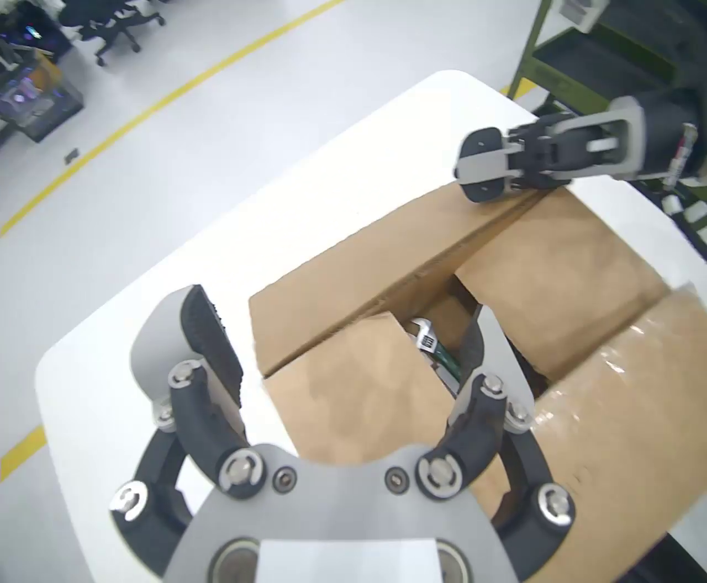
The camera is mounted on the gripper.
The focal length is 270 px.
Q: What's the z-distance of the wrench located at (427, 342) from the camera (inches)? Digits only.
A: 14
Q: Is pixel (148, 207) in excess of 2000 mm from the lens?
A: No
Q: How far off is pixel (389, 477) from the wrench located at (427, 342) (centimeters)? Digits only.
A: 30
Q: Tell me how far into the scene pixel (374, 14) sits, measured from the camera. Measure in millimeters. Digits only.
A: 1646
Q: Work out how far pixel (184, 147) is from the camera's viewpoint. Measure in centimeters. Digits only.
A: 148
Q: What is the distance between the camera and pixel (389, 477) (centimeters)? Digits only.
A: 6
